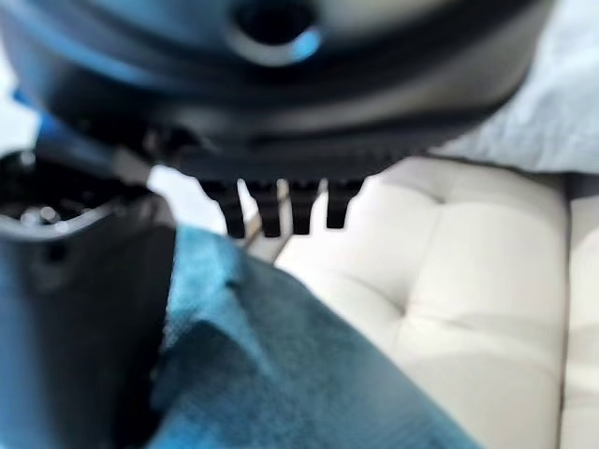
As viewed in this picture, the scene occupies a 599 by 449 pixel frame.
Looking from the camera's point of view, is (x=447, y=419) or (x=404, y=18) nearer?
(x=404, y=18)

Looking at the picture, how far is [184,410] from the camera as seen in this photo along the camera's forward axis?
0.085 metres

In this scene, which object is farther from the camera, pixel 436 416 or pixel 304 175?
pixel 436 416

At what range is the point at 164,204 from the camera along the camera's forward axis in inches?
2.66

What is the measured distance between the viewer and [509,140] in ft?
1.222

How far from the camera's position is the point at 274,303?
11.0 cm

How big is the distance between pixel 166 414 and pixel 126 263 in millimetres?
52

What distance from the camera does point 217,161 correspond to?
67mm

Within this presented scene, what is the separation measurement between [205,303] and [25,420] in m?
0.050

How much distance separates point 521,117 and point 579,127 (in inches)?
2.24

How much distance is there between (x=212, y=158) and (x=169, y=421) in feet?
0.254

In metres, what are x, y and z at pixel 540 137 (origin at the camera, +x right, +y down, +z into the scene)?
(0.296, -0.118, 0.344)

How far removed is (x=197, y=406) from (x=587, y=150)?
1.528 ft

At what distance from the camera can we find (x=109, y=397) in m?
0.070

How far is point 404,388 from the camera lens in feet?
0.371

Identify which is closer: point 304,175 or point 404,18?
point 404,18

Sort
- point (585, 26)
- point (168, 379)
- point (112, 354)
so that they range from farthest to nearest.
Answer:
point (585, 26) → point (168, 379) → point (112, 354)

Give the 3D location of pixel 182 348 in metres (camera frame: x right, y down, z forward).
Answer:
(-0.038, 0.037, 0.092)

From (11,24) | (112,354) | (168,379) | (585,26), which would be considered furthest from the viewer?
(585,26)

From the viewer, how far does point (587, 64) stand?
0.901 ft

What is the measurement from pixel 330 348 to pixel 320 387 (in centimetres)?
1.5

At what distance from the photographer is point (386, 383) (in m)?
0.111

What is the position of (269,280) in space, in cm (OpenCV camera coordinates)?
(-1.2, 1.8, 11.3)
